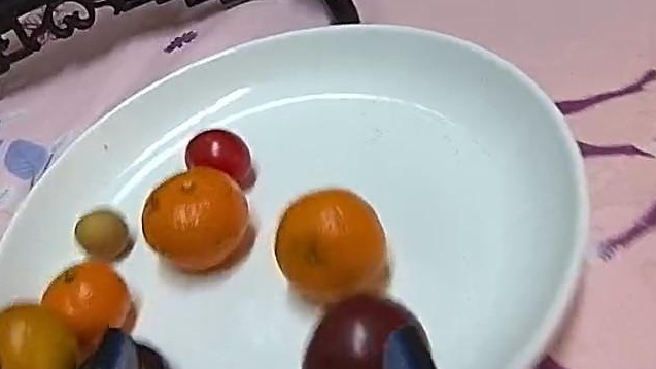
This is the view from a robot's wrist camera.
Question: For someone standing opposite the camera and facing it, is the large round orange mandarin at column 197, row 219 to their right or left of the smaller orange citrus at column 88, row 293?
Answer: Left

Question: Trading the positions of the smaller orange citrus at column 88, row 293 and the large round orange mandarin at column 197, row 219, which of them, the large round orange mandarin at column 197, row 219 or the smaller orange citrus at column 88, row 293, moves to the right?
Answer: The smaller orange citrus

